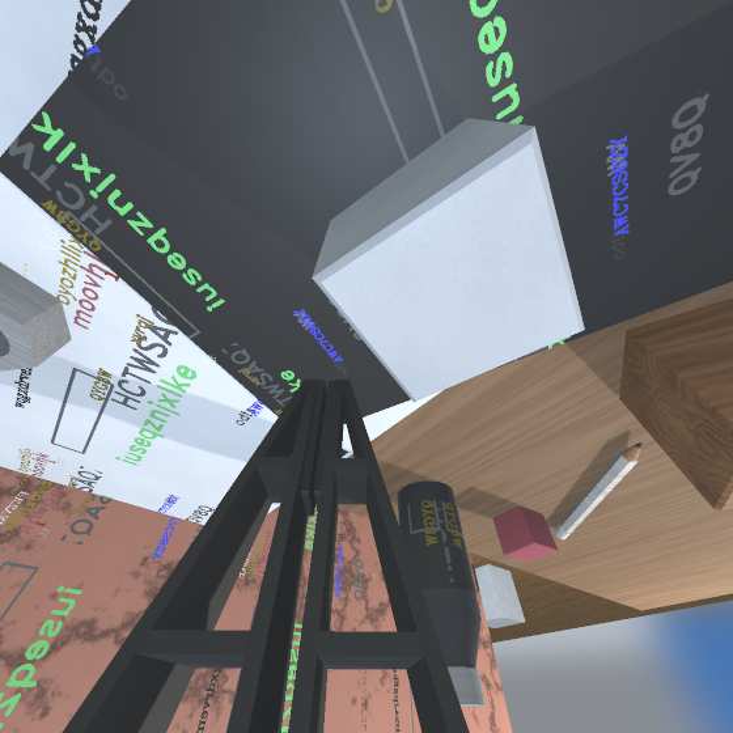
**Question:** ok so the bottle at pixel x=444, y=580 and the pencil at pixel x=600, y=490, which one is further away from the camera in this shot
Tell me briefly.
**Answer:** The pencil lies farther out.

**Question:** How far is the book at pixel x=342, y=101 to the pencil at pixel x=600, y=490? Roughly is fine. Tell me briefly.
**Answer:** About 276mm, straight-line.

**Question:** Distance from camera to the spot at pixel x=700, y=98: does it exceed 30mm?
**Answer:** yep

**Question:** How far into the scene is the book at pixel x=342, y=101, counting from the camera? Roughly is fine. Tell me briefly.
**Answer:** It's 82mm away.

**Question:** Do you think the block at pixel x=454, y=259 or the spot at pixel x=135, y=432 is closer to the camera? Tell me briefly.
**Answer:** The block at pixel x=454, y=259 is closer to the camera.

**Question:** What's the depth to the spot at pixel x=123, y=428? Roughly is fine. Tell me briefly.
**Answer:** It's roughly 191mm from the lens.

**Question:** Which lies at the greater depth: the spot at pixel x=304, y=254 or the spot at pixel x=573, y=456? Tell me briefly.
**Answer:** The spot at pixel x=573, y=456 is the farther one.

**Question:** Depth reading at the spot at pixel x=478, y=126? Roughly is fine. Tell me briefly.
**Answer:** Roughly 71mm.

